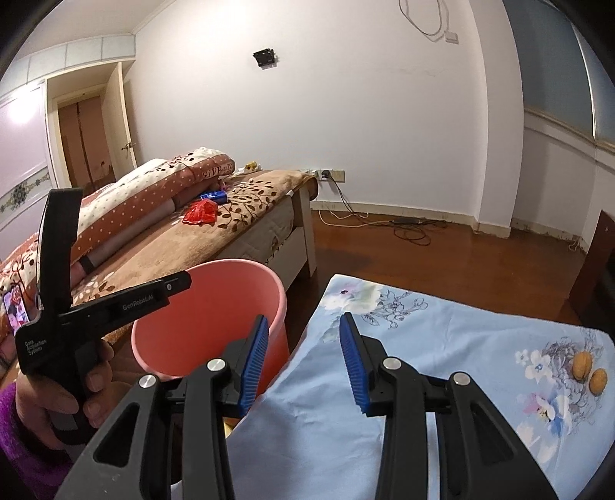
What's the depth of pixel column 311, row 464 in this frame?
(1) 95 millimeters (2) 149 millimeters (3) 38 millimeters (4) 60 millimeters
2
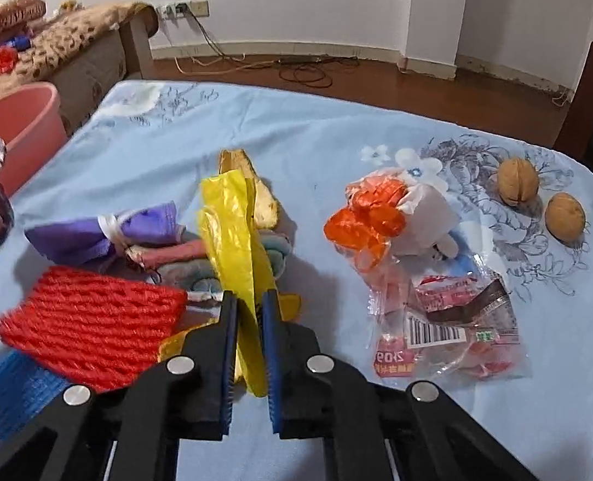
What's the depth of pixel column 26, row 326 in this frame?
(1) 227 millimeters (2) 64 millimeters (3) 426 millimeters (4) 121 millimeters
4
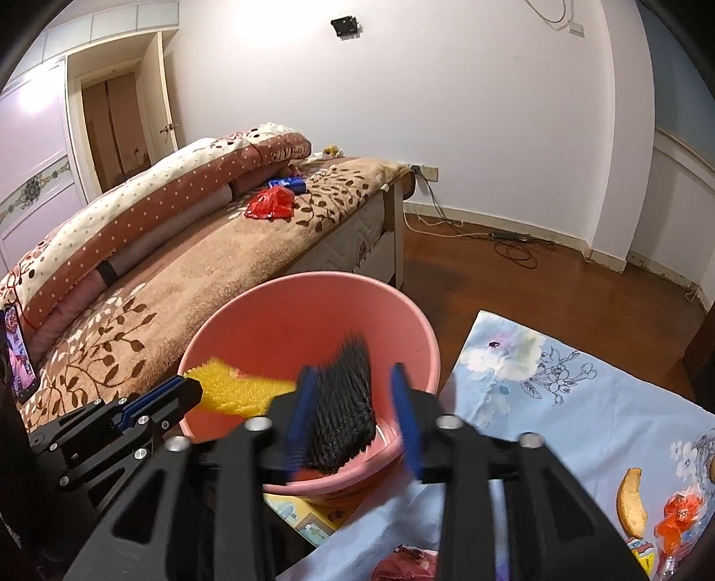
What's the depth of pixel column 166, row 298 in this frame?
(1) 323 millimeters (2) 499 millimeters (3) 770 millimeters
1
